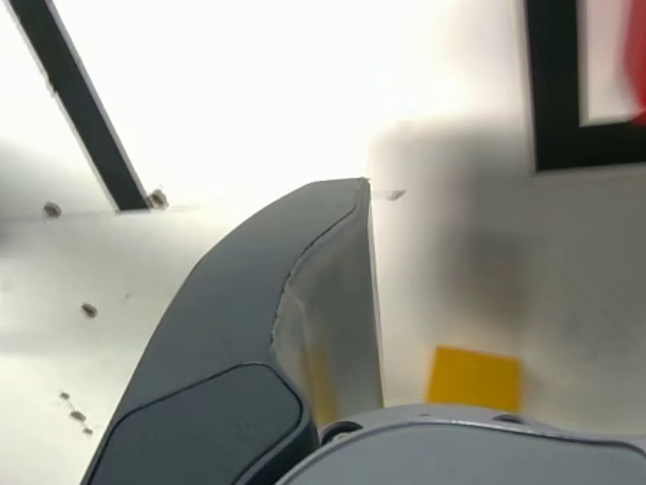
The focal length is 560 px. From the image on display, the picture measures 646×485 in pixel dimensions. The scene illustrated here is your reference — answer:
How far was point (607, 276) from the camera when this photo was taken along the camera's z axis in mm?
213

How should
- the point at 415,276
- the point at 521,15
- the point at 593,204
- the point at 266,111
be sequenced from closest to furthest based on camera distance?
1. the point at 521,15
2. the point at 593,204
3. the point at 266,111
4. the point at 415,276

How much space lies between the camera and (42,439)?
43.9 centimetres

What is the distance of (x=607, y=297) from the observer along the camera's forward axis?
218 mm

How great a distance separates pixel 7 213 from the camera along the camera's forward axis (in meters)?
0.298

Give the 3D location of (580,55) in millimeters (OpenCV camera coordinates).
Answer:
(82, -59, 171)

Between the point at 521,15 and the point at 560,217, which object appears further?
the point at 560,217

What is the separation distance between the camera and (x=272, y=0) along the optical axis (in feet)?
0.630

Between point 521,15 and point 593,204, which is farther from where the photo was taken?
point 593,204

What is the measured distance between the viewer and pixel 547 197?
0.202 metres

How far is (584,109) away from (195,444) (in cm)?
16.6

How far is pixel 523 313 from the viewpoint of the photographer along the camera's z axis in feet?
0.774

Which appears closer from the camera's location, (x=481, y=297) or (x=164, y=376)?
(x=164, y=376)

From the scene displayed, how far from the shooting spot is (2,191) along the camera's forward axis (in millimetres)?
290

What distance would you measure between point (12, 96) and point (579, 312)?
0.261 m

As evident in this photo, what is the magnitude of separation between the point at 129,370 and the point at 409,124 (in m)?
0.242

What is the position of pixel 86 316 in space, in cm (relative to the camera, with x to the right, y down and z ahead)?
(-13.4, 4.2, 33.0)

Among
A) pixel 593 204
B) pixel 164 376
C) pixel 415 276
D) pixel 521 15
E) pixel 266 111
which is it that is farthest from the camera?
pixel 415 276

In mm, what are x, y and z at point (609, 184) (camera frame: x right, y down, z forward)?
(102, -21, 192)

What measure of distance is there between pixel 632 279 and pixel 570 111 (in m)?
0.075

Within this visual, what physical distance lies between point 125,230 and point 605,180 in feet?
0.705

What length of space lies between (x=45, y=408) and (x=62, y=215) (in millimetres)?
190

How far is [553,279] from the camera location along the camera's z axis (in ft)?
0.726
